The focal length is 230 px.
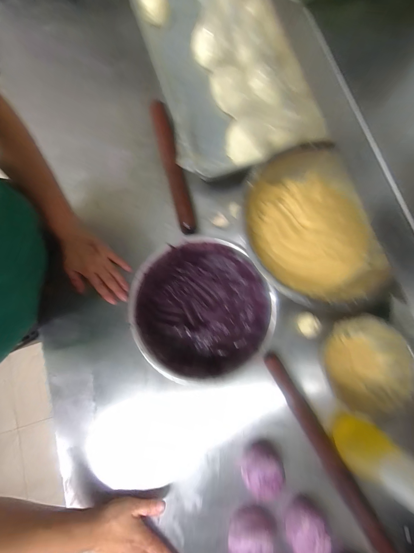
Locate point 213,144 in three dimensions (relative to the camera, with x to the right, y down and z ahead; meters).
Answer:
(0.017, -0.314, 0.552)

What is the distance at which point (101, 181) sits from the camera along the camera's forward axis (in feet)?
1.756

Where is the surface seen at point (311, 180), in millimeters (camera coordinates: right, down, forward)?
(231, -211, 515)

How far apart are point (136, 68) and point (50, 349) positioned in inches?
28.69

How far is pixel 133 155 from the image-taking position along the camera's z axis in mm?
553

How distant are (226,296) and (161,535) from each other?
0.426 metres

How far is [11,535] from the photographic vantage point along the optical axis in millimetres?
308

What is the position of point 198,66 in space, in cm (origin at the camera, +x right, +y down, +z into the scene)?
(-2.3, -54.8, 60.6)

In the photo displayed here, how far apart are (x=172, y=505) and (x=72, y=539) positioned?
0.509 ft

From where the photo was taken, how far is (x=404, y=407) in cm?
38.9

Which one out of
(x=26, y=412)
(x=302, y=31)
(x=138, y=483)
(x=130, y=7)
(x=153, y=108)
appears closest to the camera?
(x=302, y=31)

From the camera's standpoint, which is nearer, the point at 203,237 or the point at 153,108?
the point at 203,237

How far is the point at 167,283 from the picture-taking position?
1.548 feet

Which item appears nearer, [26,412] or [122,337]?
[122,337]

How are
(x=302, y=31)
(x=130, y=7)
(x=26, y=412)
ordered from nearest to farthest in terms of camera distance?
1. (x=302, y=31)
2. (x=130, y=7)
3. (x=26, y=412)

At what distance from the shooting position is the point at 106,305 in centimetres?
47.1

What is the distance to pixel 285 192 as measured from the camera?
51.8cm

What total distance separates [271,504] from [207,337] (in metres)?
0.317

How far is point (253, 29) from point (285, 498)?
1029 millimetres

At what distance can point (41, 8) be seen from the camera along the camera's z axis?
0.670 meters

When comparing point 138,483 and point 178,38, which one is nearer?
point 138,483

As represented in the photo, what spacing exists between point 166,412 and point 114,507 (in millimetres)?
152

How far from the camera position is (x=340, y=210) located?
1.683ft
